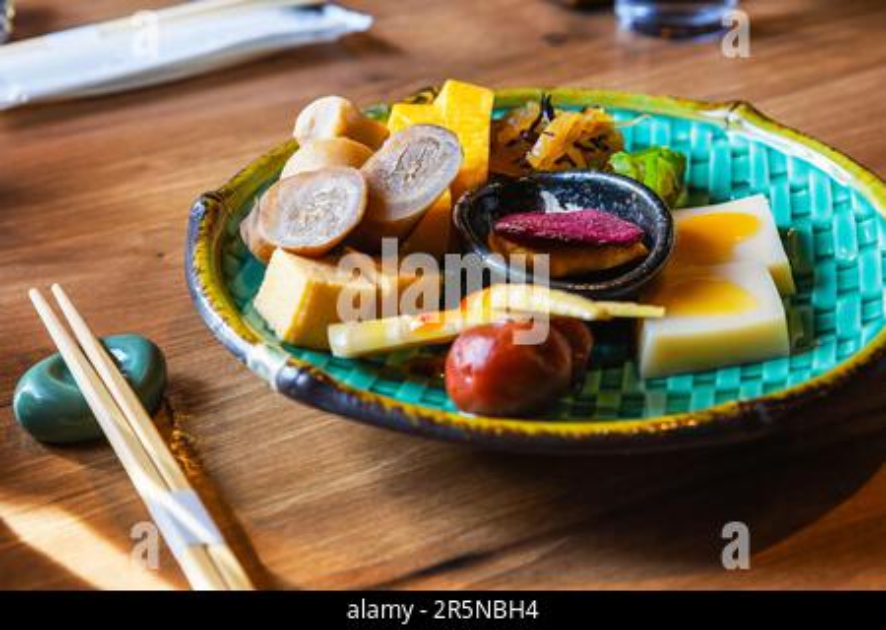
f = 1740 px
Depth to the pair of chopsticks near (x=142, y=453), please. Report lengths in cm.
Estimated at 45.9 cm.
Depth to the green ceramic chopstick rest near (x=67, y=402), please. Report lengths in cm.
Estimated at 47.9 cm.
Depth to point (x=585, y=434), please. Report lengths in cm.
Estimated at 42.8 cm.
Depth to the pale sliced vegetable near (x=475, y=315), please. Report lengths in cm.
Estimated at 47.6 cm.
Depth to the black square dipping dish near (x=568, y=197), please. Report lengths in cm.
Estimated at 52.6 cm.
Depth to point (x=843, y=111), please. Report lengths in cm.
Estimated at 64.8 cm.
